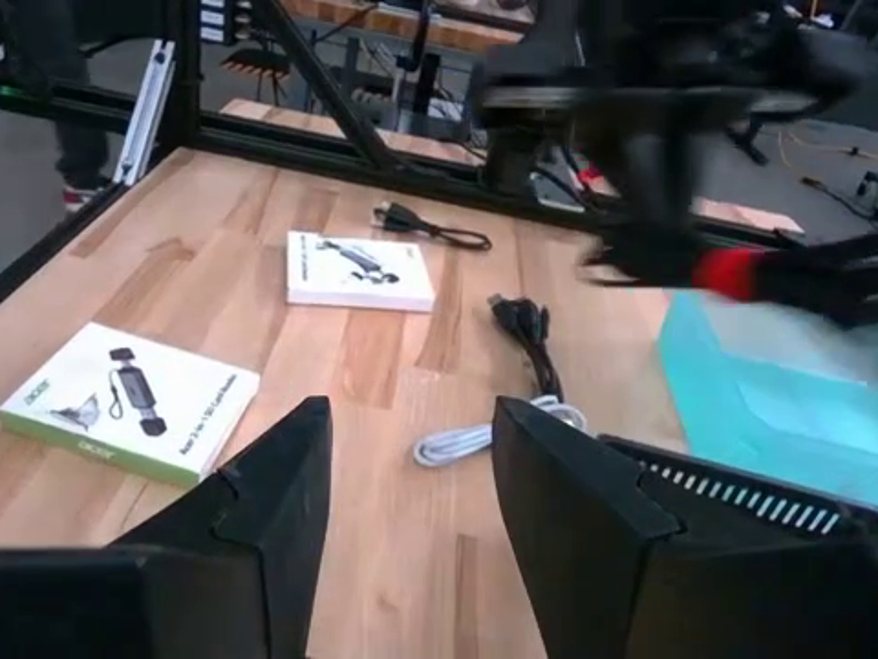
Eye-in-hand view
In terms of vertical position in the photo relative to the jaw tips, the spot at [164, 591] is further down.
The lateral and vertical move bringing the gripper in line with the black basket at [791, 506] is 21.1 centimetres right and 14.1 centimetres down.
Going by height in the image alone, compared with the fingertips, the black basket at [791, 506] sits lower.
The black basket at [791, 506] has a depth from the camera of 31.2 centimetres.
